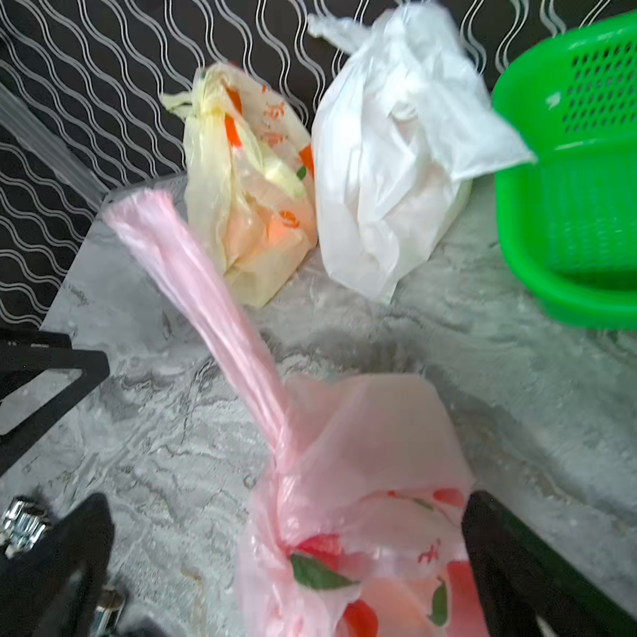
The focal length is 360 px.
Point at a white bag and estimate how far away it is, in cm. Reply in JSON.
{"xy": [408, 134], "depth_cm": 30.4}
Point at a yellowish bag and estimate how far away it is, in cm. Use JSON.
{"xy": [249, 195], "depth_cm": 38.7}
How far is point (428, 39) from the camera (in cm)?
31.2
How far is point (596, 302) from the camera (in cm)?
21.9
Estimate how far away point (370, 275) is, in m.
0.351
